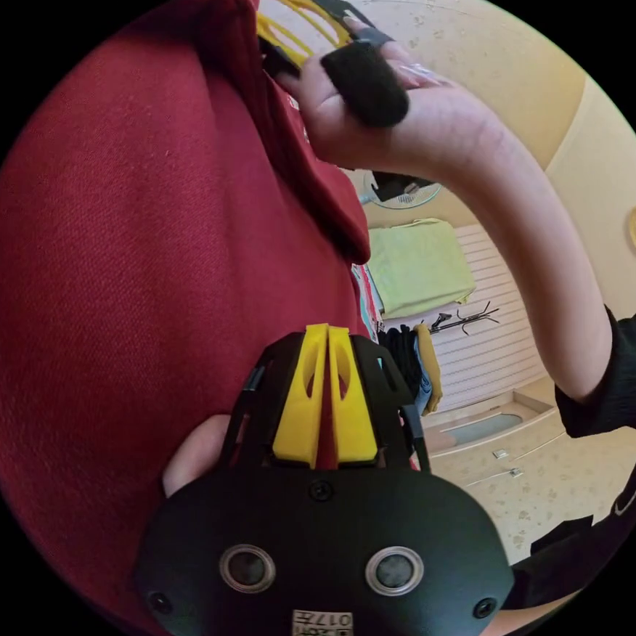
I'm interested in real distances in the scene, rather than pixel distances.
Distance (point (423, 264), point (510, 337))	1.52 m
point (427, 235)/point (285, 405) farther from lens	point (427, 235)
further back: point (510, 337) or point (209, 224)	point (510, 337)
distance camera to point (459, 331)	2.05 m
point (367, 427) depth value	0.07 m
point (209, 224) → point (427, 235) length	2.43 m
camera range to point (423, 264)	1.94 m
